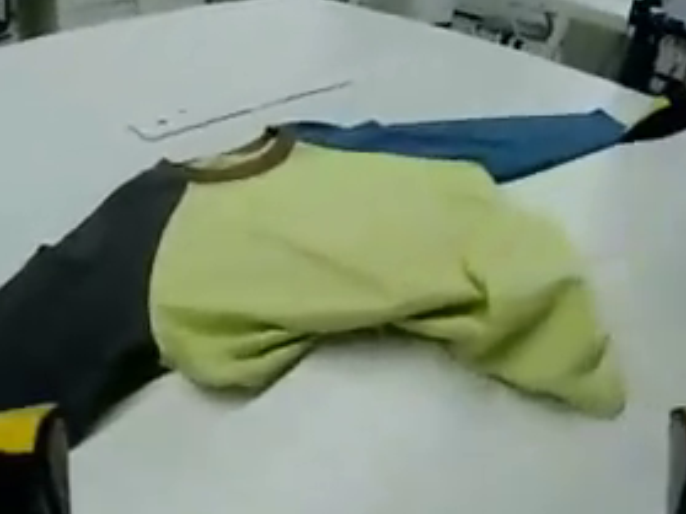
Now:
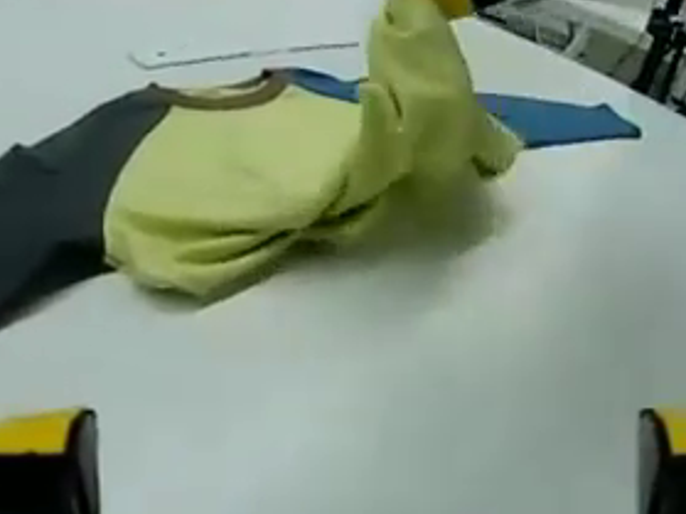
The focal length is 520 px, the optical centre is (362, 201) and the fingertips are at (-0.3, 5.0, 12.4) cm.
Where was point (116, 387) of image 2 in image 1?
[178, 483]
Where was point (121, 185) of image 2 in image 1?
[157, 277]
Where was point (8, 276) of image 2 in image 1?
[68, 389]
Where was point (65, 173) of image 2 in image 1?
[98, 270]
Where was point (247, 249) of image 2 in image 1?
[291, 331]
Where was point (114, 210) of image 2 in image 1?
[157, 306]
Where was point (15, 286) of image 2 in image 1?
[78, 399]
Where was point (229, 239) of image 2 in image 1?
[274, 324]
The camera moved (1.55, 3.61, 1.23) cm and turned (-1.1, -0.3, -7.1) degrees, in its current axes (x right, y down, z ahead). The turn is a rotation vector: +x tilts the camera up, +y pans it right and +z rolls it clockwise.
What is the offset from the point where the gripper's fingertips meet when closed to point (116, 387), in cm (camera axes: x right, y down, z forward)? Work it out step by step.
Same point in image 1: (178, 483)
Lens distortion: too large to triangulate
Depth ≈ 18.9 cm
Right of the camera ≈ -10.2 cm
Down from the camera ≈ 7.7 cm
From the fingertips = (right, down, depth) − fingertips = (-10.2, 7.7, 18.9) − (-0.3, 5.0, 12.4) = (-9.9, 2.7, 6.5) cm
Would closing now pinch that exact spot? no
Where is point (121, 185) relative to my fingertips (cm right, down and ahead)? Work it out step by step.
Same point in image 1: (157, 277)
Lens distortion: too large to triangulate
Depth ≈ 29.6 cm
Right of the camera ≈ -14.8 cm
Down from the camera ≈ -1.0 cm
From the fingertips = (right, down, depth) − fingertips = (-14.8, -1.0, 29.6) − (-0.3, 5.0, 12.4) = (-14.5, -6.0, 17.2) cm
Would closing now pinch that exact spot? no
